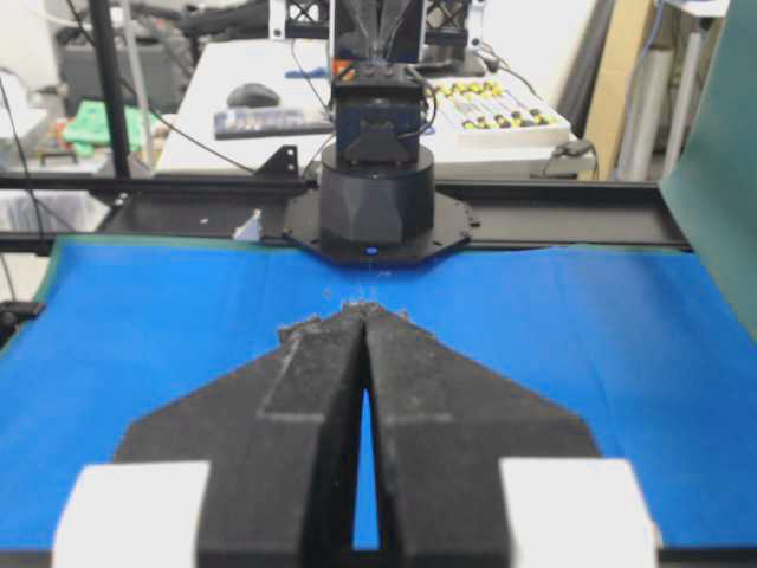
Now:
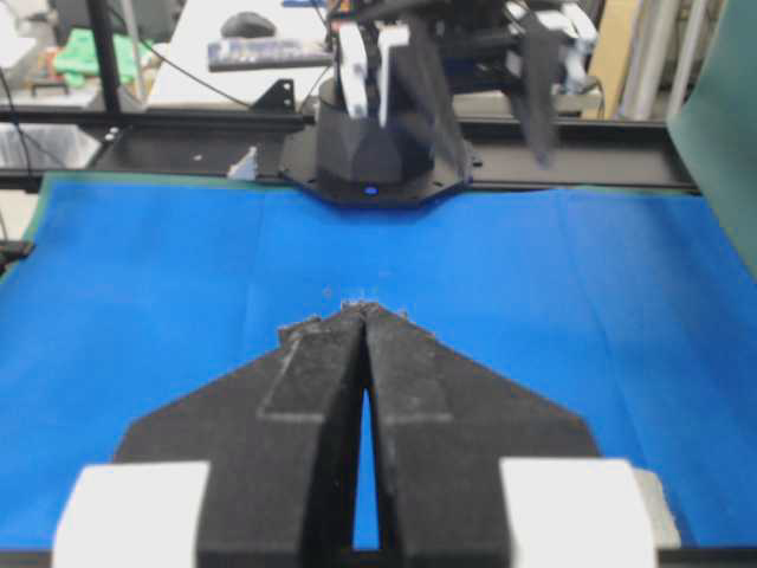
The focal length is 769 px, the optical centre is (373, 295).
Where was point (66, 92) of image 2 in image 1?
[74, 161]
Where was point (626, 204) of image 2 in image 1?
[620, 260]
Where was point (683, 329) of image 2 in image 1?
[679, 382]
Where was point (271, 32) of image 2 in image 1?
[275, 102]
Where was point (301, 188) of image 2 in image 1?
[303, 249]
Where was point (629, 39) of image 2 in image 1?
[623, 106]
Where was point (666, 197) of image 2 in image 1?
[659, 254]
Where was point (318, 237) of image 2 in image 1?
[321, 295]
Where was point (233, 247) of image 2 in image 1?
[238, 306]
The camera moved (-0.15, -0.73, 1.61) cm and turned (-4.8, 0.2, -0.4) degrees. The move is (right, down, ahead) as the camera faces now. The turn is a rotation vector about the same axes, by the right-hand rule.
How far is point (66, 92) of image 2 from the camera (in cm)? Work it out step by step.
In image 1: (74, 161)
Lens distortion: small
Without the rotation = (74, 161) rotated by (4.8, -0.2, 0.4) degrees = (67, 91)
Disparity in x = 67 - 66 = 1 px, too small to triangulate
Depth ≈ 283.9 cm
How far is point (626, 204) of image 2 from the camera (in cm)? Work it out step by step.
In image 1: (620, 260)
Lens distortion: small
Without the rotation = (620, 260) rotated by (4.8, -0.2, 0.4) degrees = (619, 197)
Disparity in x = 619 - 626 = -7 px, too small to triangulate
Depth ≈ 78.1 cm
